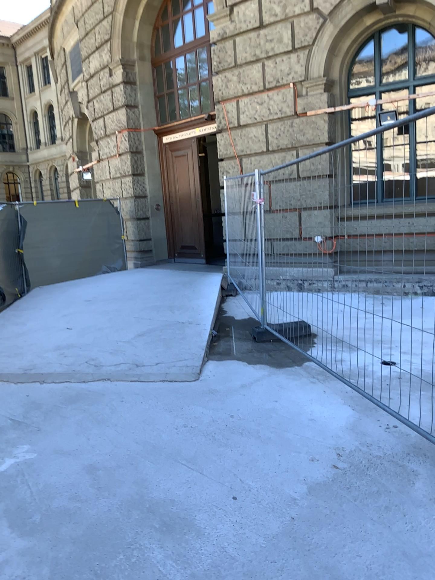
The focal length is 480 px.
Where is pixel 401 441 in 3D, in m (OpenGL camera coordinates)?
(1.14, -0.96, -3.02)

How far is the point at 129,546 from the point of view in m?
2.15

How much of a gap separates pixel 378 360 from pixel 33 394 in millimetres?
3093

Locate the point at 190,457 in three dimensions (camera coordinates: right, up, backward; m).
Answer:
(-0.17, -1.03, -2.94)

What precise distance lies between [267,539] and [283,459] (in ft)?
2.36

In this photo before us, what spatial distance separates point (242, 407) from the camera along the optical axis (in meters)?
3.70

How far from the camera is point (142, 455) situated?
2.99m

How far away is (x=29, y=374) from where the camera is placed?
15.6ft

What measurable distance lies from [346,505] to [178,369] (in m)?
2.50

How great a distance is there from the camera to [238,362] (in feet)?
15.9

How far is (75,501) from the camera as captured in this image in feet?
8.31

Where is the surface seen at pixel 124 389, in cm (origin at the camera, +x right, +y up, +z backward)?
(-82, -89, -423)

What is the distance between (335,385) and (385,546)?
2.11 m

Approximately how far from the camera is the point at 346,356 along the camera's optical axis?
4.78m

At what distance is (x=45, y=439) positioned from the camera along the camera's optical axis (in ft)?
10.8

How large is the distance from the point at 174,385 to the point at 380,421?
70.5 inches

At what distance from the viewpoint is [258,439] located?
3139mm
